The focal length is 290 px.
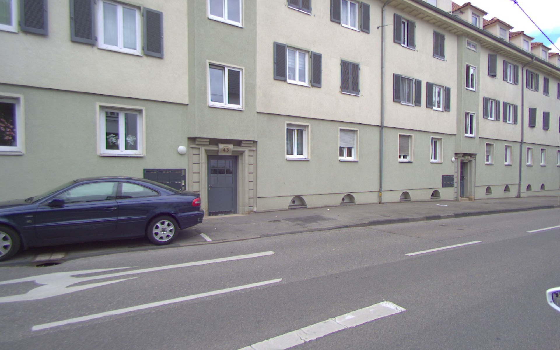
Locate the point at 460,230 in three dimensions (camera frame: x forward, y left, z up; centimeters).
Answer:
(827, -515, -148)

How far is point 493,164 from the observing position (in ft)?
68.6

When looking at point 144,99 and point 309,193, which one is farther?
point 309,193

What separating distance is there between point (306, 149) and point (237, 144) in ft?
10.5

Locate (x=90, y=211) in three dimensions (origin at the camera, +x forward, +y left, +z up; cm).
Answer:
(553, 369, -63)

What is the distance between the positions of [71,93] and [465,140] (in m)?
20.4

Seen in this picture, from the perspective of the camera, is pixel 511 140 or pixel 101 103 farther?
pixel 511 140

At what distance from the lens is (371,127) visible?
14.2 metres

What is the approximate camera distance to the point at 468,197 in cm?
1866

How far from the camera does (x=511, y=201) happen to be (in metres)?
16.5

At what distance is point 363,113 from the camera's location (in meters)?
13.8

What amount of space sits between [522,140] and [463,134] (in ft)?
31.7

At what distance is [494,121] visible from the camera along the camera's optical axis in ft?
67.9

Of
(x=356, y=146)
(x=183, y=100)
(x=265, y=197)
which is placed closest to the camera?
(x=183, y=100)

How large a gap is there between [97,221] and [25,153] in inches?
156

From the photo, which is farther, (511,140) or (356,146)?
(511,140)

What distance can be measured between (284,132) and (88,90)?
664cm

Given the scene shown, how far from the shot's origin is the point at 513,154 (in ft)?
74.1

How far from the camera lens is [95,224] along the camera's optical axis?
18.2 feet

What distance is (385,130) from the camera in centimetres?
1479

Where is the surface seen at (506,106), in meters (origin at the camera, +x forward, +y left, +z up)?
(22.03, -17.20, 5.18)

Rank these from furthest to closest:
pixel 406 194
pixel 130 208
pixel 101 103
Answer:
pixel 406 194, pixel 101 103, pixel 130 208

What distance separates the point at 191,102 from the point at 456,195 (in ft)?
55.6
